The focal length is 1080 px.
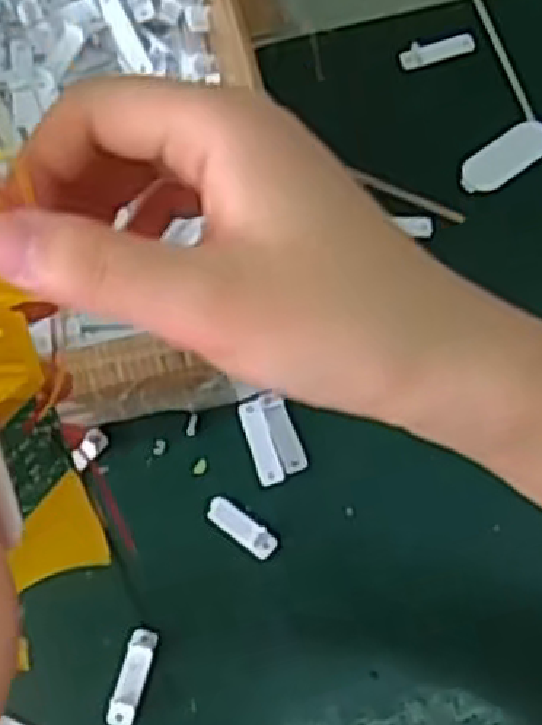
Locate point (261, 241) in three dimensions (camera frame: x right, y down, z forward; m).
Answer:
(-0.002, -0.027, 0.242)

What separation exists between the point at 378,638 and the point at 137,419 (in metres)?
0.14

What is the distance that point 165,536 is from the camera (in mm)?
438

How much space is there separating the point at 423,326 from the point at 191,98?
0.239 ft

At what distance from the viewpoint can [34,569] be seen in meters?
0.31

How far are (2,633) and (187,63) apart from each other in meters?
0.30

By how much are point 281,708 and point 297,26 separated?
1.085ft

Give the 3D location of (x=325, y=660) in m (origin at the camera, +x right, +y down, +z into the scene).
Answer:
(0.021, 0.117, 0.417)

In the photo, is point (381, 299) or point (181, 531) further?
point (181, 531)

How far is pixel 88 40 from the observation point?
47.9 centimetres

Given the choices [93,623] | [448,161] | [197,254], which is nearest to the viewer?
[197,254]

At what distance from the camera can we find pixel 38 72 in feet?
1.54

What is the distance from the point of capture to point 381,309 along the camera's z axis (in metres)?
0.24

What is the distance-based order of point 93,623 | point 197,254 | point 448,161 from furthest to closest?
point 448,161
point 93,623
point 197,254

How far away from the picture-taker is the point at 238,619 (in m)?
0.42

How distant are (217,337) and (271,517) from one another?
210mm

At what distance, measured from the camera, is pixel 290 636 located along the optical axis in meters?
0.42

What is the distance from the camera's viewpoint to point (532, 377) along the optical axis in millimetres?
253

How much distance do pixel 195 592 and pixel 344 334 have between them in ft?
0.70

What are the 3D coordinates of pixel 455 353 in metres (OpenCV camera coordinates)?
(0.042, -0.002, 0.246)

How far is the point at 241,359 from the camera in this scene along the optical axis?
242mm

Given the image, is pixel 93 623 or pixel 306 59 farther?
pixel 306 59

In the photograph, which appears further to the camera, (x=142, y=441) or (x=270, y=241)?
(x=142, y=441)
